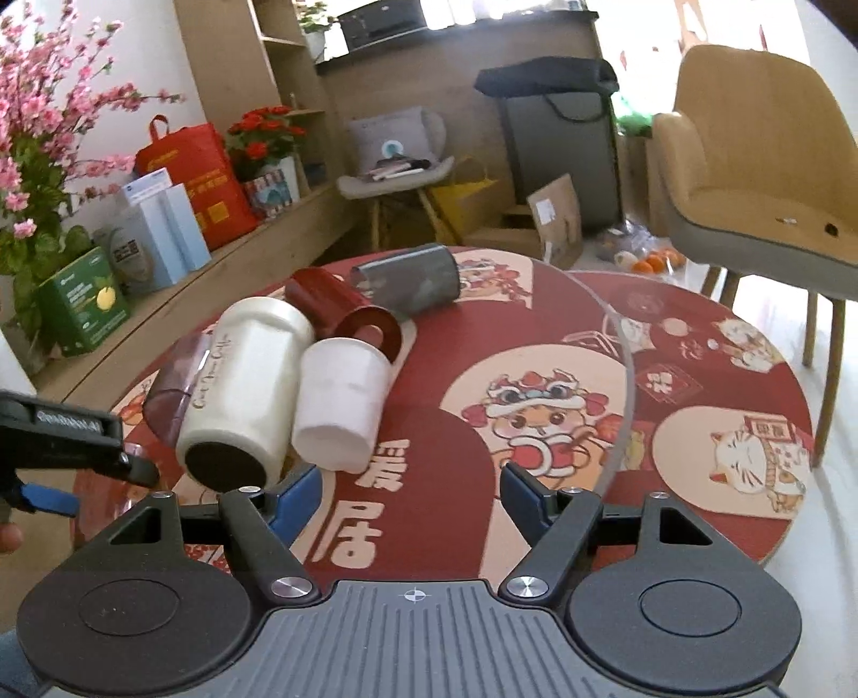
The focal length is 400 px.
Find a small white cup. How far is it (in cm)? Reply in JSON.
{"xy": [344, 389], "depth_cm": 23.2}
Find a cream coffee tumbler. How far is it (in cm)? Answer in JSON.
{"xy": [236, 425], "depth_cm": 20.8}
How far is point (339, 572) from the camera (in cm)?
18.6
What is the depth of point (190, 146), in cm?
89.9
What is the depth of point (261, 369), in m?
0.24
